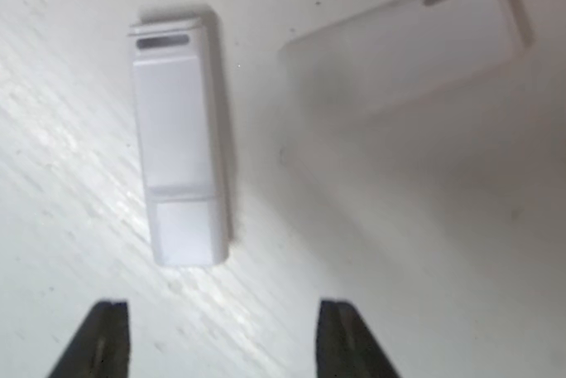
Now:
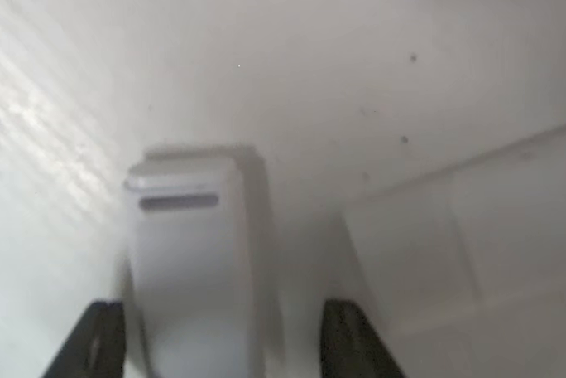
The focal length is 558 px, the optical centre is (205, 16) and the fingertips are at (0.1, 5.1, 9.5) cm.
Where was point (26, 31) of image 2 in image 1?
out of view
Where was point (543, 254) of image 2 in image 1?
[411, 74]
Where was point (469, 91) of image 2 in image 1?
out of view
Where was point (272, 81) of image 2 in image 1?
out of view
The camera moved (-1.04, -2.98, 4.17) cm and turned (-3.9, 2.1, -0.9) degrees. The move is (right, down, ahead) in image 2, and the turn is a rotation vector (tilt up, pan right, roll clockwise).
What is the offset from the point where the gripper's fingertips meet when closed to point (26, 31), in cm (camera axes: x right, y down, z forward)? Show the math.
Match in image 1: out of view, so can't triangulate
Depth by eye ≈ 8.9 cm
Right of the camera = (x - centre x) × depth / focal length = (26 - 205) × 8.9 / 558 = -2.9 cm
Down from the camera = (y - centre y) × depth / focal length = (31 - 16) × 8.9 / 558 = 0.2 cm
Offset = (right, down, depth) - fingertips = (-2.9, 0.2, 8.9) - (0.1, 5.1, 9.5) = (-3.0, -4.9, -0.6) cm
If I closed now, would that point be between the fingertips? no
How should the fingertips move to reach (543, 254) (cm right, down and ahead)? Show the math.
Match in image 1: (411, 74)
Lens distortion: small
With the camera's turn undone = (411, 74) rotated by (3.9, -2.1, 0.9) degrees = (386, 38)
Parallax in y = 38 - 254 = -216 px
Pixels from centre = 38 - 16 = 22 px
Depth = (focal length × move down - pixels from centre × move ahead) / parallax = (558 × (-2.98) - 22 × 4.17) / (-216) = (-1662.84 - 91.74) / (-216) = -1754.58 / (-216) = 8.1 cm
Right of the camera ≈ 4.9 cm
Down from the camera ≈ 3.2 cm
Offset = (right, down, depth) - fingertips = (4.9, 3.2, 8.1) - (0.1, 5.1, 9.5) = (4.8, -1.9, -1.4) cm
If I closed now, would that point be between the fingertips? no
